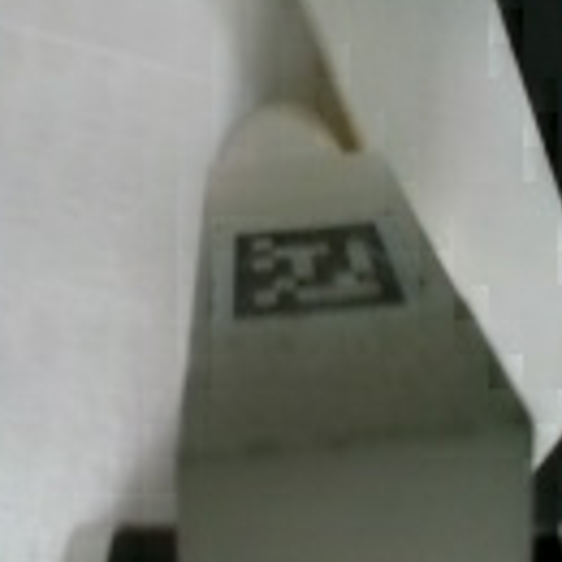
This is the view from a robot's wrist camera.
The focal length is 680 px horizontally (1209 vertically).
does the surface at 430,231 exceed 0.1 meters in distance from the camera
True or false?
True.
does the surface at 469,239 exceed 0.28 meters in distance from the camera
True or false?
False.
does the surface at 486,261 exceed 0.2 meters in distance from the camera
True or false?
False.
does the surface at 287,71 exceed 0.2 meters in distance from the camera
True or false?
False.
